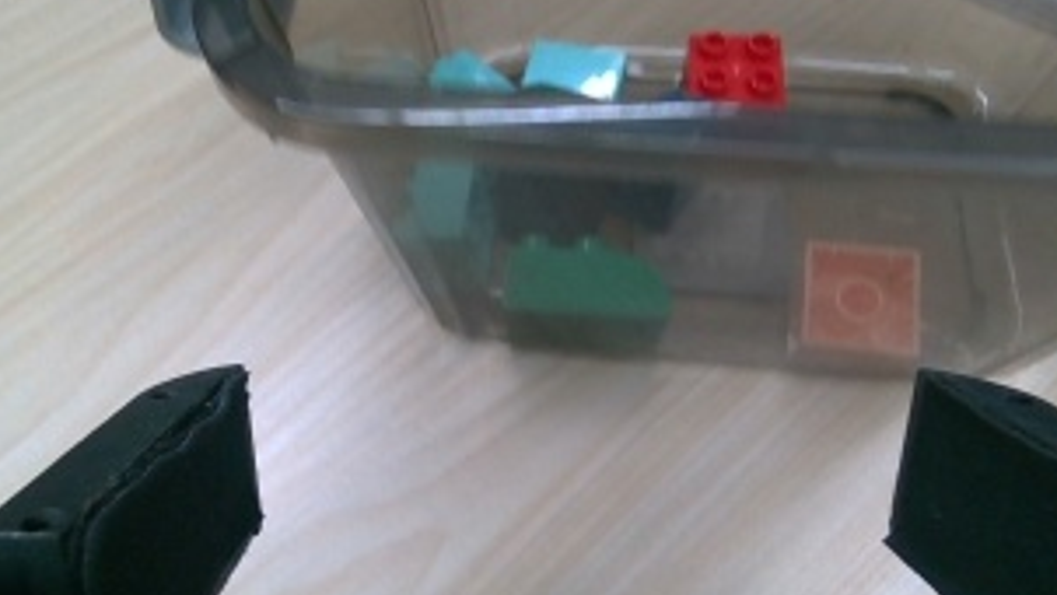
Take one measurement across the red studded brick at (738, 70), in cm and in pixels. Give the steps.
Actual size: about 3.5 cm
Endpoints: (684, 70), (785, 70)
Size in pixels = 785 - 684 = 101 px
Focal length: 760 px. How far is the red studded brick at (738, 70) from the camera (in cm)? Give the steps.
Distance = focal length * actual size / size in pixels = 760 * 3.5 / 101 = 26.3 cm
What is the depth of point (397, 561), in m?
0.23
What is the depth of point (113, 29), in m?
0.32
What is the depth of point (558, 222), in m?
0.17
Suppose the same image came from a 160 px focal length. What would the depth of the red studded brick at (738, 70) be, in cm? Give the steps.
Distance = focal length * actual size / size in pixels = 160 * 3.5 / 101 = 5.5 cm
